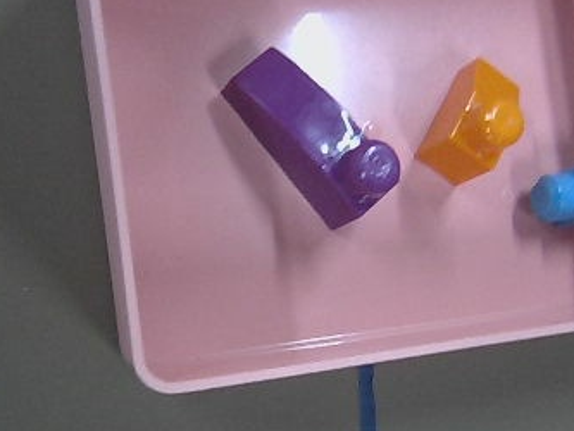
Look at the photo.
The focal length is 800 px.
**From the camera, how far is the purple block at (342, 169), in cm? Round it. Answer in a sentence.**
From the viewpoint of this photo, the purple block at (342, 169) is 39 cm away.

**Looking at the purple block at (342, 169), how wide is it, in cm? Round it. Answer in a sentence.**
To grasp the purple block at (342, 169), the gripper must open about 4 cm.

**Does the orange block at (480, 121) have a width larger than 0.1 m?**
no

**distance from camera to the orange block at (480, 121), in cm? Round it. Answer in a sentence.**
In camera coordinates, the orange block at (480, 121) has a depth of 43 cm.

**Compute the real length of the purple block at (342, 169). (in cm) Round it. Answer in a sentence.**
Based on the photo, the length of the purple block at (342, 169) is estimated at 10 cm.

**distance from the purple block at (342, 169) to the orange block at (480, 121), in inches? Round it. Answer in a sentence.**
The purple block at (342, 169) and the orange block at (480, 121) sit about 4 in from each other.

